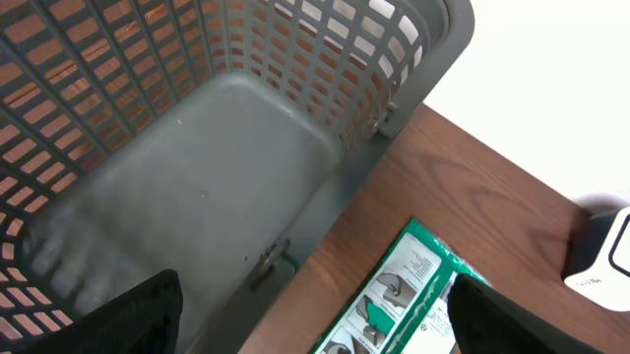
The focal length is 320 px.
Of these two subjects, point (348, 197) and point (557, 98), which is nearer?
point (348, 197)

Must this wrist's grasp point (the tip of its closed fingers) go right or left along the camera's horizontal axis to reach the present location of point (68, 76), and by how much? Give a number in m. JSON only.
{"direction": "left", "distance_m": 0.231}

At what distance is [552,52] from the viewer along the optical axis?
1.289 ft

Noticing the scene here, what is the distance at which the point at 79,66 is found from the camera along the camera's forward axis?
0.968ft

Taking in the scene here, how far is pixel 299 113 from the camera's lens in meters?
0.490

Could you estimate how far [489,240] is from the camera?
475 millimetres

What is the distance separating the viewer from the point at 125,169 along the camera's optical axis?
423mm

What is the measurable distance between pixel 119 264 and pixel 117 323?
1.236ft

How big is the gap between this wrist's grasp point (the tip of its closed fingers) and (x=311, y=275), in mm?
331

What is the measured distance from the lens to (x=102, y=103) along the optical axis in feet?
1.133

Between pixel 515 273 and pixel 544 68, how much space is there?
0.938 feet

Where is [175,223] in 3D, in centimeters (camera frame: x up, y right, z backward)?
(-5.9, -18.2, -40.8)

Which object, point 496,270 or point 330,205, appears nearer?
point 330,205

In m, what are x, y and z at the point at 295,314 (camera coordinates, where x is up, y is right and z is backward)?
(-0.168, -0.027, -0.391)

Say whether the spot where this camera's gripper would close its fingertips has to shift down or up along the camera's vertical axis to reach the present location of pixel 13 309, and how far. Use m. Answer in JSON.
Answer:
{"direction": "down", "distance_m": 0.079}

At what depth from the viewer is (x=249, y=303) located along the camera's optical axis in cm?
15.7

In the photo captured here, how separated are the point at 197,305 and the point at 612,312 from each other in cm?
57.6

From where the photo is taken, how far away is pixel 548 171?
517 millimetres

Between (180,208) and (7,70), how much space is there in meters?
0.218

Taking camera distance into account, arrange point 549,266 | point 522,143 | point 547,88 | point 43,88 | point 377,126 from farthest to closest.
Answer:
point 522,143 → point 549,266 → point 547,88 → point 43,88 → point 377,126

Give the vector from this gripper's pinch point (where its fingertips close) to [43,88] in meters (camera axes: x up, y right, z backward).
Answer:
(0.113, -0.242, -0.185)

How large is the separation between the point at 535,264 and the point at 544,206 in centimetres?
10.5

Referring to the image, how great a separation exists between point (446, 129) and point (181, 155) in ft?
1.403

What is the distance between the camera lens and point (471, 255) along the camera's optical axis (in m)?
0.460

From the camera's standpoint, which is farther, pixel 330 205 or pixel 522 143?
pixel 522 143

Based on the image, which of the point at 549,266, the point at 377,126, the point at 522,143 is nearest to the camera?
the point at 377,126

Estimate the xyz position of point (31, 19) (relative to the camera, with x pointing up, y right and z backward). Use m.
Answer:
(0.122, -0.220, -0.243)
